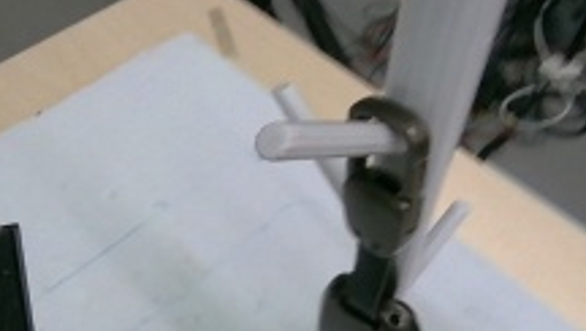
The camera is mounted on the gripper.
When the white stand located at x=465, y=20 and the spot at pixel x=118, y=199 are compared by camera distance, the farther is the spot at pixel x=118, y=199.
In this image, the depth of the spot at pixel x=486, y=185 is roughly forty centimetres.
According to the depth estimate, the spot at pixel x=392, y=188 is fifteen centimetres from the camera.
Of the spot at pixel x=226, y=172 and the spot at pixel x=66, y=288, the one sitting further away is the spot at pixel x=226, y=172.
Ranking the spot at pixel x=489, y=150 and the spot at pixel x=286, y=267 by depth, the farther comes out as the spot at pixel x=489, y=150.
